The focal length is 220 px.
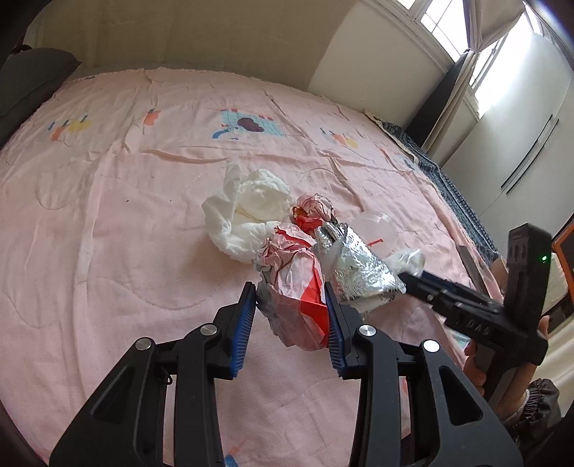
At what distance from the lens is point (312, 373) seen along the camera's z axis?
0.147 metres

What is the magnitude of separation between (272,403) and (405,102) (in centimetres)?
130.5

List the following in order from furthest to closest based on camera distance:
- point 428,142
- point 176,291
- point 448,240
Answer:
1. point 428,142
2. point 448,240
3. point 176,291

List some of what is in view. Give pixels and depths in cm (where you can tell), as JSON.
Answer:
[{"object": "crumpled red-and-white wrapper", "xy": [298, 298], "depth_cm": 9.1}, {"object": "pink quilt", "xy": [108, 216], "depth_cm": 15.8}, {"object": "clear plastic lid", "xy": [373, 226]}, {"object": "bigger crumpled white tissue", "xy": [248, 212], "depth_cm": 18.6}]

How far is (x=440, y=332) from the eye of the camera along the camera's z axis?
0.203 metres

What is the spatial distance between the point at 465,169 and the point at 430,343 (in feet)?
5.955

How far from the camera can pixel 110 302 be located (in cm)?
12.0

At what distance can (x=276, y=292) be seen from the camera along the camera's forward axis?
0.095 m

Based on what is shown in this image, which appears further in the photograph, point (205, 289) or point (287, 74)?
point (287, 74)

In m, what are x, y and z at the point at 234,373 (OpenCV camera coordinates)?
(-0.017, 0.047, 0.063)

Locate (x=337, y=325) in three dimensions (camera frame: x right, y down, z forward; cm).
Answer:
(2.1, 3.6, 8.1)

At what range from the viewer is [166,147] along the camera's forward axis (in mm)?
244

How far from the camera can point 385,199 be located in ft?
1.247

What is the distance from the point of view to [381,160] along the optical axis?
52.9 centimetres

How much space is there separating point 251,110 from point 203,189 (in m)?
0.282

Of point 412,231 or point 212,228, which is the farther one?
point 412,231

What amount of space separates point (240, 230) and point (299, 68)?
0.831 metres

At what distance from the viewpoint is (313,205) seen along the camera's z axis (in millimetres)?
220
